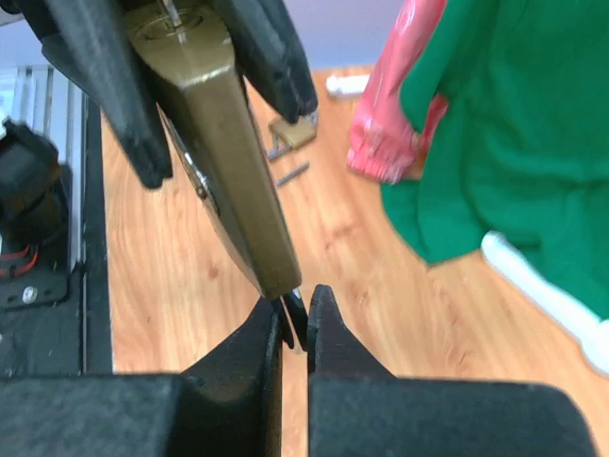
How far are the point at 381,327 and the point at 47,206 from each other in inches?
15.12

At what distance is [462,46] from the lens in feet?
1.399

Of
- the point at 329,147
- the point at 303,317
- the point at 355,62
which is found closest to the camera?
the point at 303,317

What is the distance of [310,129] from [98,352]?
401 millimetres

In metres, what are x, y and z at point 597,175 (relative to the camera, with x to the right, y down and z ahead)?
(0.309, -0.056, 0.469)

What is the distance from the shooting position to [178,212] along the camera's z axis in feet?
1.901

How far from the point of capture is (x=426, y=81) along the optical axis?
1.460 ft

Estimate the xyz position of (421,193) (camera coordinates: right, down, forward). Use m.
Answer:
(0.144, -0.043, 0.562)

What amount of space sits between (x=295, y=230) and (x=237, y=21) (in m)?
0.508

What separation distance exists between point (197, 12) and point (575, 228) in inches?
21.43

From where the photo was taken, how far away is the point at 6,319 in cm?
47.7

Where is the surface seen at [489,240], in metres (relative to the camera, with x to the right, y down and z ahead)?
(0.232, 0.015, 0.566)

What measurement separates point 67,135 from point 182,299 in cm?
30.6

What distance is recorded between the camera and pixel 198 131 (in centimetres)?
7.3

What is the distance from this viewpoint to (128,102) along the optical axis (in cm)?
7.0

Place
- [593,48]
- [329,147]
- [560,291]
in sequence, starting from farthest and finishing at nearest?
[329,147] → [560,291] → [593,48]

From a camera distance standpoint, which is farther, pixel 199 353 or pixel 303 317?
pixel 199 353

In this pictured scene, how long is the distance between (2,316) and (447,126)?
514 millimetres

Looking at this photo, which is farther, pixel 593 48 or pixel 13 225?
pixel 13 225

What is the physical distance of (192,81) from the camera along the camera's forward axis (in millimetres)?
68

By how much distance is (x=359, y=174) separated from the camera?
0.642 metres

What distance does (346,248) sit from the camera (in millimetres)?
569

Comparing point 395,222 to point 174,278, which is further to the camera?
point 395,222
